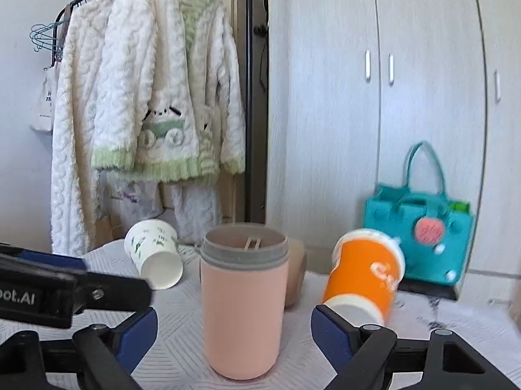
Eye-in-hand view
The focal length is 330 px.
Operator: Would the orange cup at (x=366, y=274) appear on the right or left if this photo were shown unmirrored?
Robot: Right
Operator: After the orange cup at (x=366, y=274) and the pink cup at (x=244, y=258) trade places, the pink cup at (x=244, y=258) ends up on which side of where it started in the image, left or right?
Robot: Right
